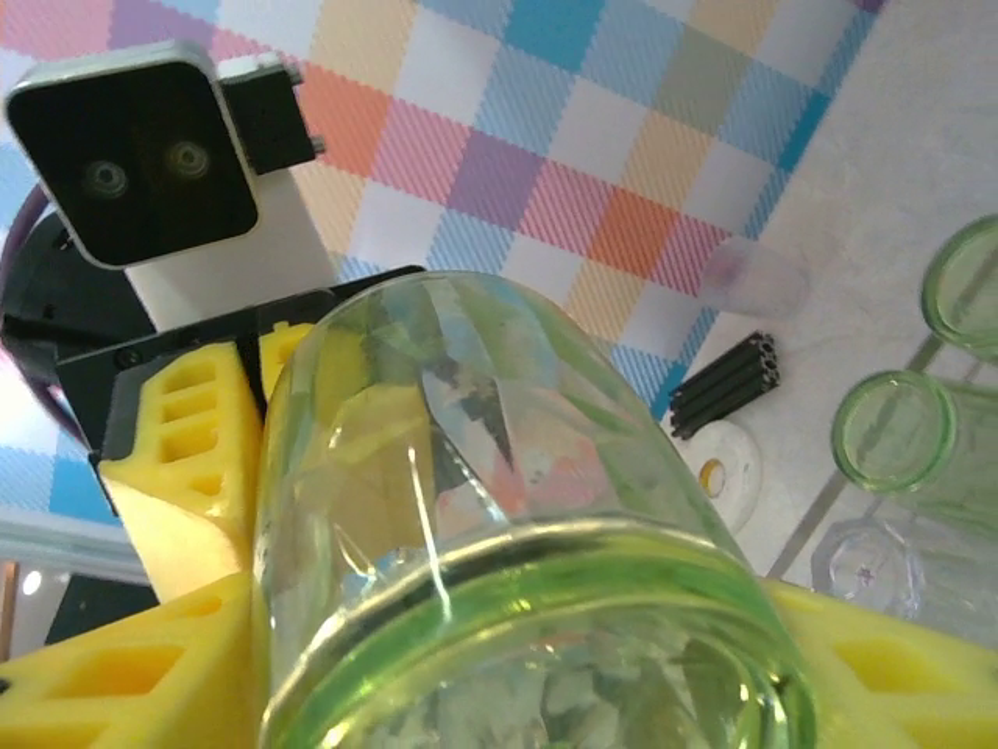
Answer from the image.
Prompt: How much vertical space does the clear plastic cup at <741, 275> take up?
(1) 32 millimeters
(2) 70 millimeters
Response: (2) 70 millimeters

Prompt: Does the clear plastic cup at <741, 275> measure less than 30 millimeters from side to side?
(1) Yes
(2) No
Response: (2) No

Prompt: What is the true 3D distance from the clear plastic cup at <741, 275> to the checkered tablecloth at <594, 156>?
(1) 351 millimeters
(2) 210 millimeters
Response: (2) 210 millimeters

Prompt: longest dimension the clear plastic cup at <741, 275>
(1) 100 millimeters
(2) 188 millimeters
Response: (1) 100 millimeters

